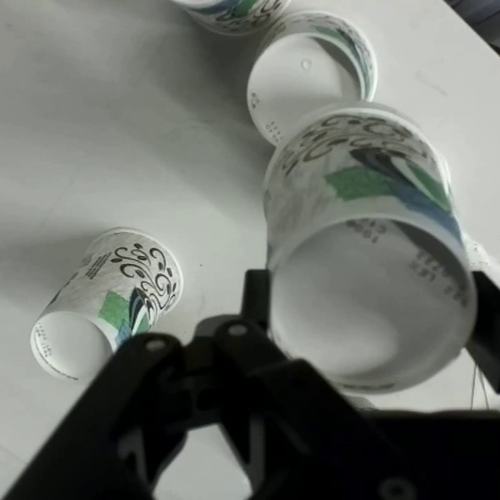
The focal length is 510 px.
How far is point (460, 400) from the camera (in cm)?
45.5
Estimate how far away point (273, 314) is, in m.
0.174
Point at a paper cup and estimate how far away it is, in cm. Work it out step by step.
Pixel: (121, 290)
Edges: (41, 366), (162, 245)
Span in the image = sqrt((162 - 41)^2 + (366 - 245)^2) = 171 px
True span: about 12.9 cm
Depth = focal length * true span / span in the image = 510 * 12.9 / 171 = 38.5 cm
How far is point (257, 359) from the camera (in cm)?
11.2
